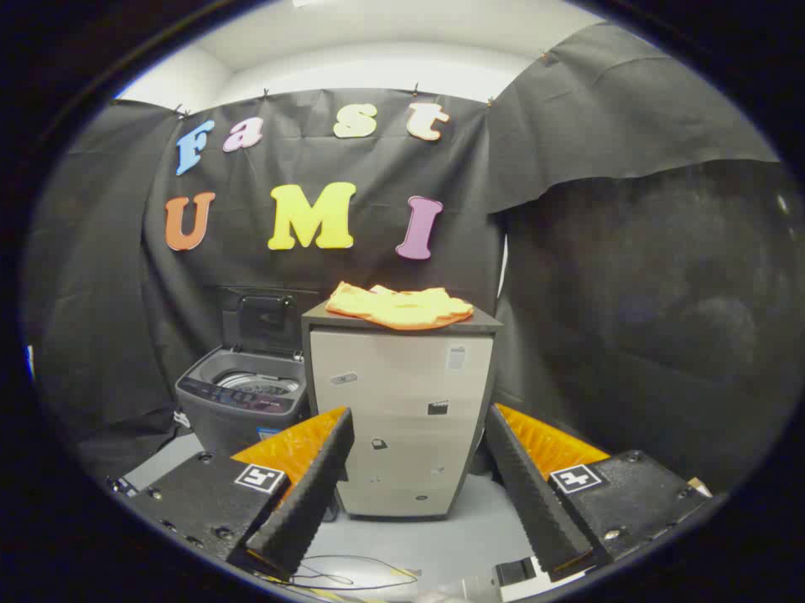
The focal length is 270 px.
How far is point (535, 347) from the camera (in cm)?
88.0
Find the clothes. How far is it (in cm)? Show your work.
Location: (399, 306)
Edge pixels: (325, 304), (473, 312)
Apparent span = √((473 − 325)² + (312 − 304)²) = 148 px
Real span ≈ 29.1 cm
Depth = focal length × real span / apparent span = 270 × 29.1 / 148 = 53.1 cm
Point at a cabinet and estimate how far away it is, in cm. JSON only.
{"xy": [401, 419], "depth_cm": 54.6}
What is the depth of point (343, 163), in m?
0.956
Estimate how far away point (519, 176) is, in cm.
82.3
